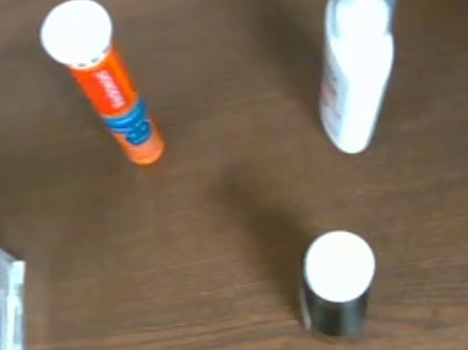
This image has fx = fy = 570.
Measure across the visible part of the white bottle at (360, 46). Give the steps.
True size ≈ 3.5 cm
Endpoints: (326, 43), (393, 50)
Size in pixels = sqrt((393 - 326)^2 + (50 - 43)^2) = 67 px
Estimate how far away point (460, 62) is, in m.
0.396
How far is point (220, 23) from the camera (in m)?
0.430
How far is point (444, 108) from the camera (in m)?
0.388
